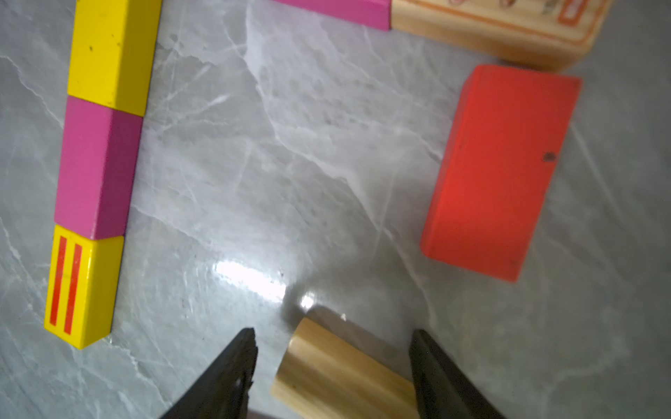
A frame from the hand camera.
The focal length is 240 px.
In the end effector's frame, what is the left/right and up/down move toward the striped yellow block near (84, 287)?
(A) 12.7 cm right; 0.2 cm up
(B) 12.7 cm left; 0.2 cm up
(B)

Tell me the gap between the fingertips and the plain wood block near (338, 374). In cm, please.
1.0 cm

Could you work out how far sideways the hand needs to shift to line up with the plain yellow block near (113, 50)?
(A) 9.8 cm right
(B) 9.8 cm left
(B)

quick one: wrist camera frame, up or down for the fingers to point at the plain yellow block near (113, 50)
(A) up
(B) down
(A)

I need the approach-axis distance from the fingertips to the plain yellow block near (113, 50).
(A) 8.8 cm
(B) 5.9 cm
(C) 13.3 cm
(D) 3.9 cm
(B)

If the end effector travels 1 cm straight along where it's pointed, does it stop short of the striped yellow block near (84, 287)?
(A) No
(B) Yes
(B)

